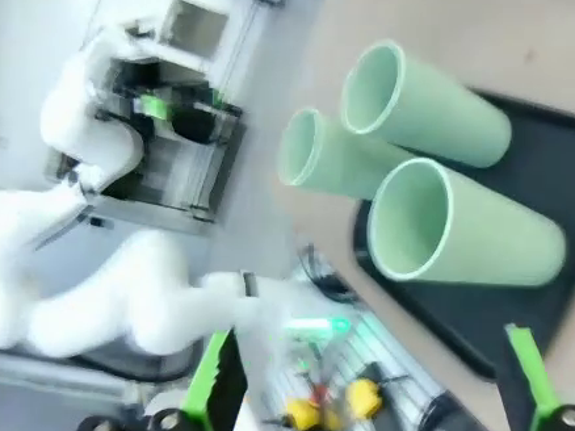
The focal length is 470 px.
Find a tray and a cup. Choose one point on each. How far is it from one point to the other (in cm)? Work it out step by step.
Tray: pixel (558, 167), depth ~ 41.6 cm
Cup: pixel (500, 242), depth ~ 33.2 cm
Difference across the image ~ 10.5 cm
Depth difference = 41.6 - 33.2 = 8.4 cm
Straight-line distance = sqrt(difference across the image**2 + depth difference**2) = sqrt(10.5**2 + 8.4**2) = 13.4 cm
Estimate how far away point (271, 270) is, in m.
2.881
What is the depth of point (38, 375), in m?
3.284
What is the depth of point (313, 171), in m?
0.479
